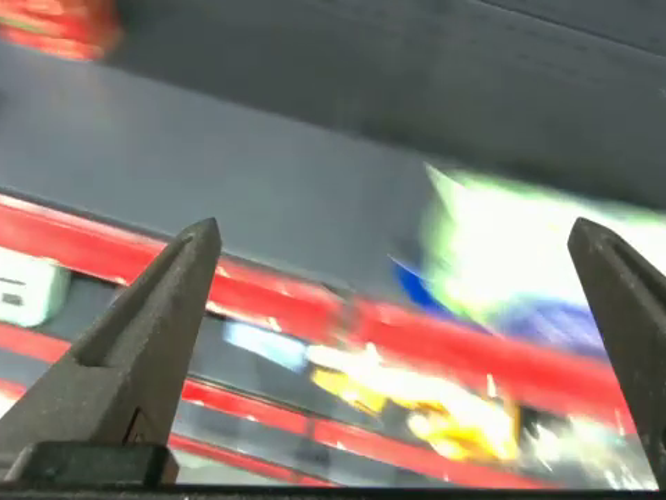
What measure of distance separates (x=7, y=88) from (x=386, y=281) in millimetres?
330

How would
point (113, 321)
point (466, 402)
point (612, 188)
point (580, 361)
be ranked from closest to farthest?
point (113, 321), point (580, 361), point (612, 188), point (466, 402)

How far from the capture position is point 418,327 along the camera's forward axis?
288mm

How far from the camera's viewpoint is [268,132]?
37.0 cm

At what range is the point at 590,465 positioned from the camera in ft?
2.186

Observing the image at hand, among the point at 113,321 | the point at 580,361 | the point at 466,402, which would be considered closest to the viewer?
the point at 113,321

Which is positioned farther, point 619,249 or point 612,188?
point 612,188

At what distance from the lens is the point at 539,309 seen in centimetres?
23.0

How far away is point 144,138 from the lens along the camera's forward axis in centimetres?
35.4

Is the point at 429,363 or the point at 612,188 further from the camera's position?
the point at 612,188

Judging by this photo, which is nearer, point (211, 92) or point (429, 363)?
point (429, 363)

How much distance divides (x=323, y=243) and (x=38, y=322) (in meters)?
0.562

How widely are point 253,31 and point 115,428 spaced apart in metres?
0.434

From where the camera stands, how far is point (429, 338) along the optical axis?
0.952 ft

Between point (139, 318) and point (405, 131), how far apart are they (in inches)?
13.11

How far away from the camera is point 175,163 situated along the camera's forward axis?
13.59 inches

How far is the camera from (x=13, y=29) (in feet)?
1.233

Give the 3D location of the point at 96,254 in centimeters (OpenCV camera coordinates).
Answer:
(-15.9, 0.3, 31.7)

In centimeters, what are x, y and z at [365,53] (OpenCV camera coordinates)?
(3.2, -18.9, 43.8)

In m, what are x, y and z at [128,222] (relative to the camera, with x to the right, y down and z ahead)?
(-0.137, -0.018, 0.314)

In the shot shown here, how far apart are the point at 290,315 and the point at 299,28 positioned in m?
0.291

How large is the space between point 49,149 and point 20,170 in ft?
0.080

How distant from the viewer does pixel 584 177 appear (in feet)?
1.253
